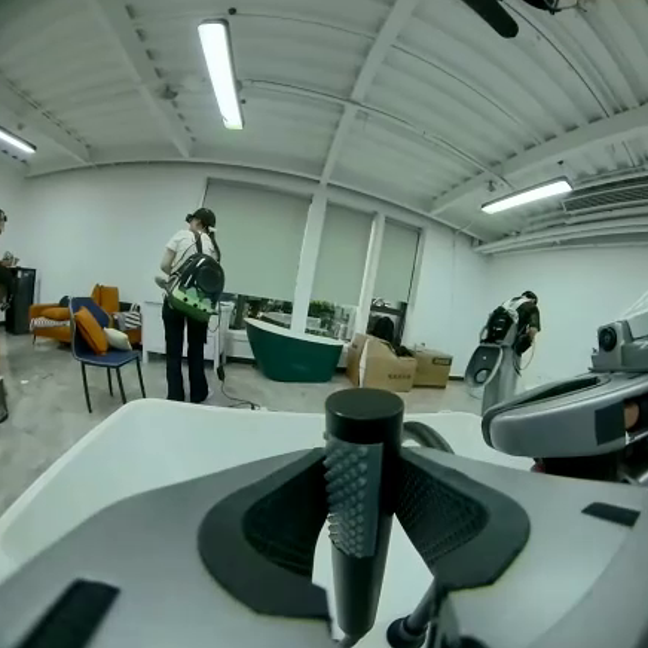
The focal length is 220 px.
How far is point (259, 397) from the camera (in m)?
1.96
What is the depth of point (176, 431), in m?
0.60
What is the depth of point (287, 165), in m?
2.35
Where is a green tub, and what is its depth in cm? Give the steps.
Pixel: (287, 355)
Opposite edges: (250, 346), (335, 367)
Apparent size = sqrt((335 - 250)^2 + (367 - 346)^2) = 88 px
Physical size ≈ 98.6 cm
Distance = focal length * physical size / apparent size = 220 * 98.6 / 88 = 246.5 cm
